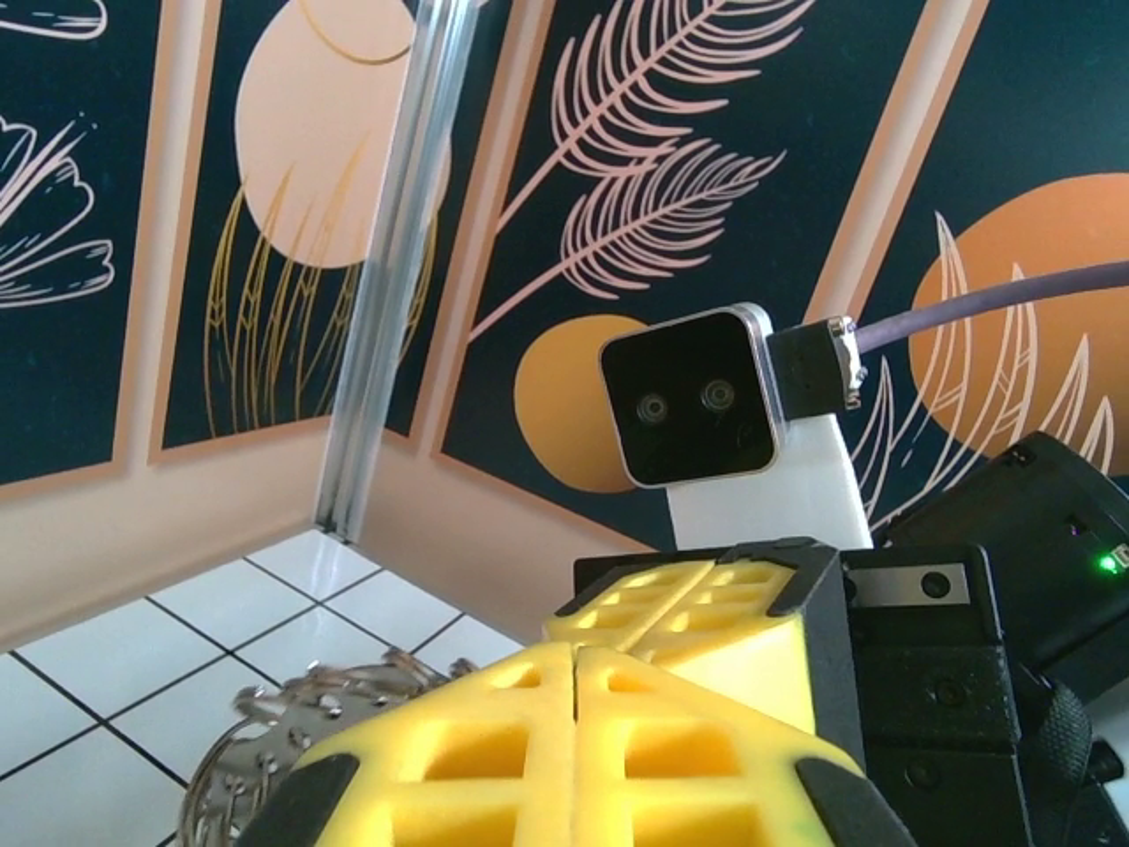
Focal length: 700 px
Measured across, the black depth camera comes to 4.2 centimetres.
